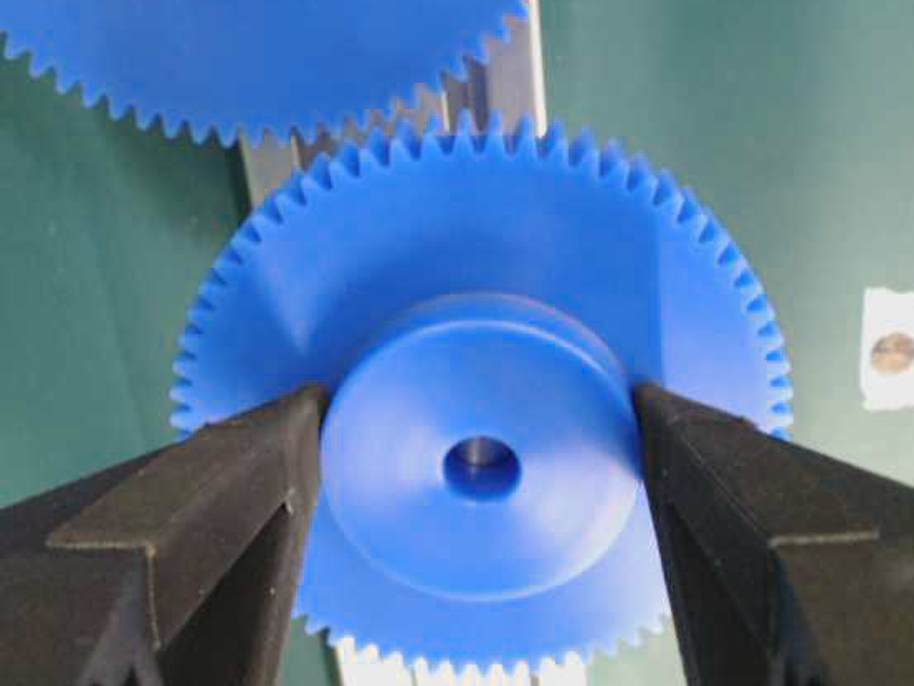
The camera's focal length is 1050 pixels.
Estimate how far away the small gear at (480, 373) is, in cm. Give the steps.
Actual span ≈ 9.4 cm
Endpoints: (336, 157), (649, 626)
Apparent span = √((649 − 336)² + (626 − 157)²) = 564 px
Depth = focal length × actual span ÷ apparent span = 1050 × 9.4 ÷ 564 = 17.5 cm
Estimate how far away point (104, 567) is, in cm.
9.5
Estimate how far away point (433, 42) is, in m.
0.179
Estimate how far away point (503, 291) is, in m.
0.165
